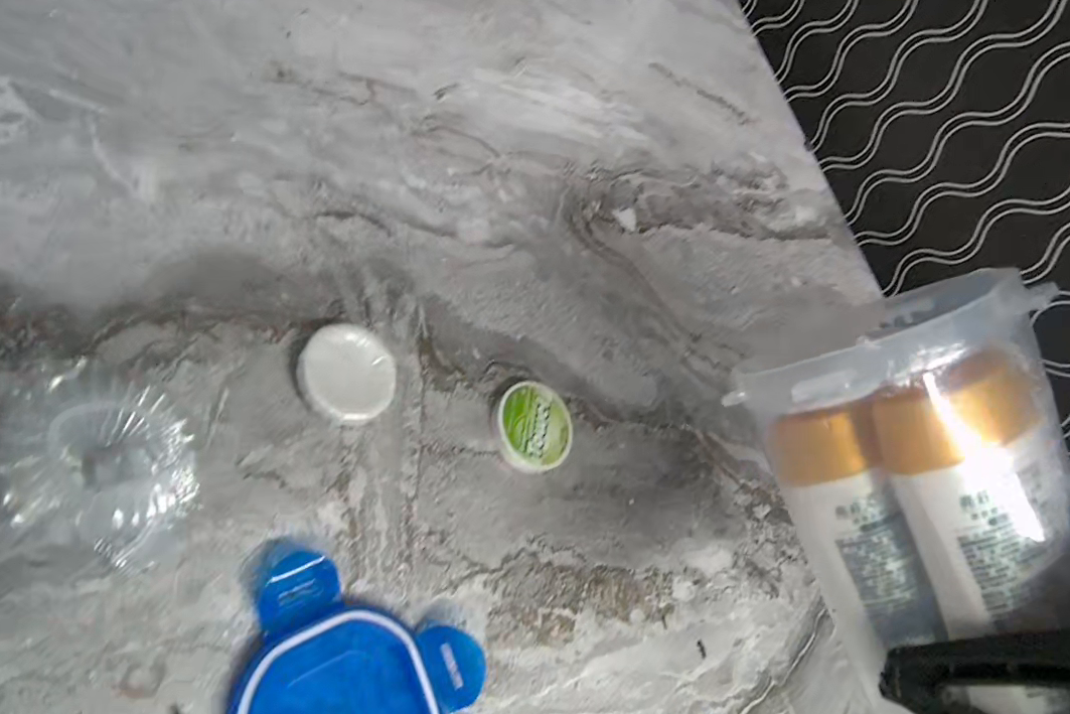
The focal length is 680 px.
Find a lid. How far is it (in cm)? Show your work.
Pixel: (345, 368)
Opposite edges: (306, 345), (390, 401)
Apparent size = sqrt((390 - 306)^2 + (401 - 345)^2) = 101 px
Physical size ≈ 4.4 cm
Depth = focal length * physical size / apparent size = 680 * 4.4 / 101 = 29.6 cm
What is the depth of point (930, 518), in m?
0.206
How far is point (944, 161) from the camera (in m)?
0.603
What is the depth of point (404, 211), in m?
0.369
